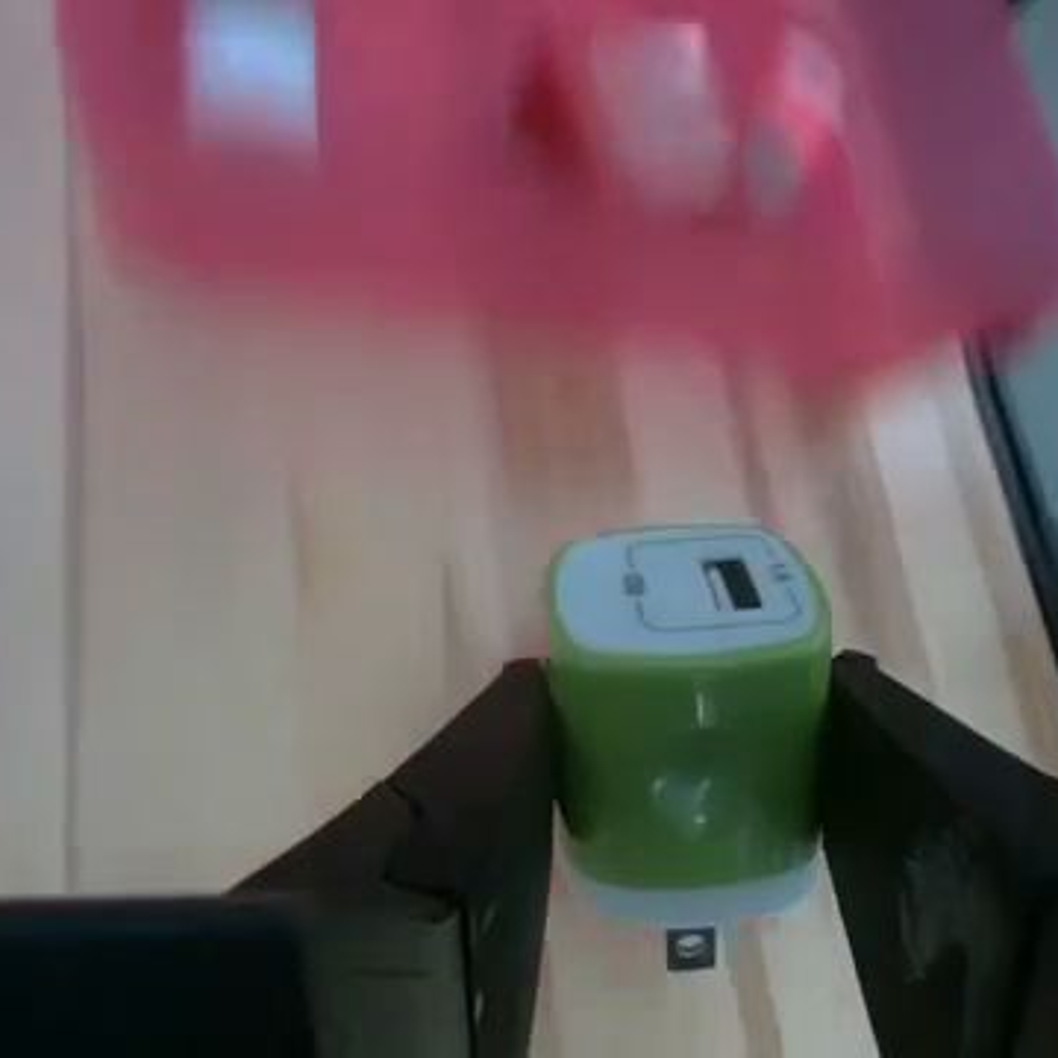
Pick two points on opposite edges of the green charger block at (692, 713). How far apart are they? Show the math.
True size ≈ 4.2 cm
Edge pixels: (692, 527), (692, 924)
Size in pixels = 924 − 527 = 397 px
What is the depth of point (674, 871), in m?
0.097
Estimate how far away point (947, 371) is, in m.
0.336
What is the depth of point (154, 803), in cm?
18.0
